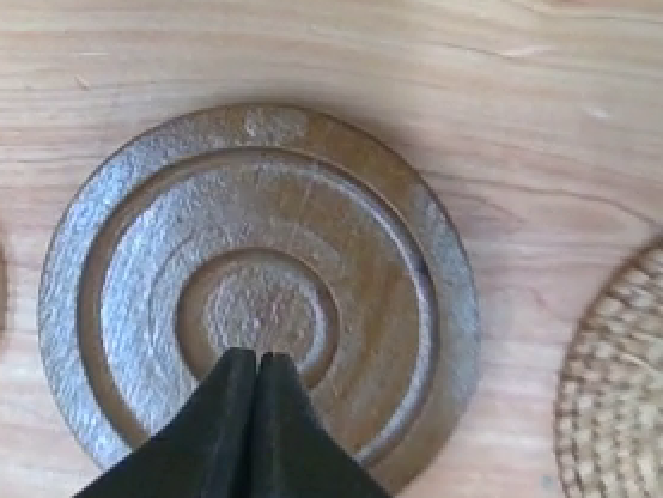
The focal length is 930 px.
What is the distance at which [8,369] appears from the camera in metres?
0.246

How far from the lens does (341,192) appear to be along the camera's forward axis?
0.220 m

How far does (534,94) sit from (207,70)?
0.079m

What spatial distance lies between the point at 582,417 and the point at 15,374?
0.483ft

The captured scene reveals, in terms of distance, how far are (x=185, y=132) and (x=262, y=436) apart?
13.0 cm

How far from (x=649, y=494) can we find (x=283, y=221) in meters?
0.112

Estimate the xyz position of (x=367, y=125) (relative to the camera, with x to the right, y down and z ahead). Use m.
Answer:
(0.009, -0.030, 0.226)

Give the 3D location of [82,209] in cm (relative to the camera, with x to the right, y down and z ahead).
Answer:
(-6.1, -1.0, 22.6)

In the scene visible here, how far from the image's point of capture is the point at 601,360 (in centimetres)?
22.6

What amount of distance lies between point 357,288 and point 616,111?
0.241 feet

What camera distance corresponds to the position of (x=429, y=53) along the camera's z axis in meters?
0.222

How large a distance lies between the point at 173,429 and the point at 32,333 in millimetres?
150

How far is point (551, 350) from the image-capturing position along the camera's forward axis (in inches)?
9.12

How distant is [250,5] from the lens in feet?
0.734

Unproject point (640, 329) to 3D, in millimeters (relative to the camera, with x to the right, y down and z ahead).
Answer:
(73, 19, 224)

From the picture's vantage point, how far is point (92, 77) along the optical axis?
0.756ft

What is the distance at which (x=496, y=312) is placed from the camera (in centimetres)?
23.2

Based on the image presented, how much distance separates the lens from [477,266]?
0.230 metres
